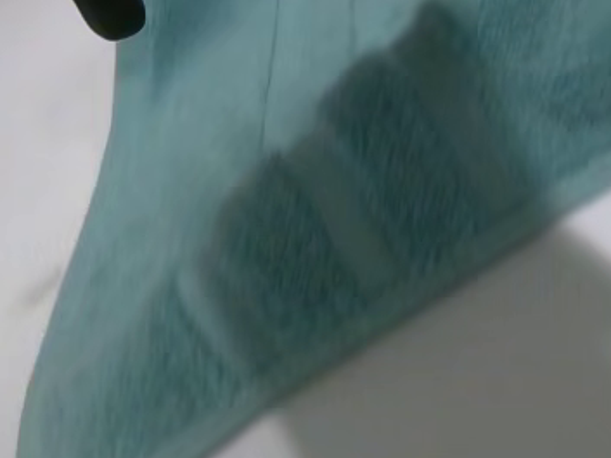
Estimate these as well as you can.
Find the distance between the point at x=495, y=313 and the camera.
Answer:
0.189 metres
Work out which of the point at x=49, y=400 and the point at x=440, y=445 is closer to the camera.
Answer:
the point at x=440, y=445
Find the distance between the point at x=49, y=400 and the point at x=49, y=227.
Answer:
0.091 metres
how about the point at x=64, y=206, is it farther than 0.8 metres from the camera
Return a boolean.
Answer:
false
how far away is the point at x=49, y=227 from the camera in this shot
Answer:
0.306 metres
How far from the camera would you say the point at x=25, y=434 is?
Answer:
0.238 metres
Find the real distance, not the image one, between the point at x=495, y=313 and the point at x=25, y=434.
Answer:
0.159 metres
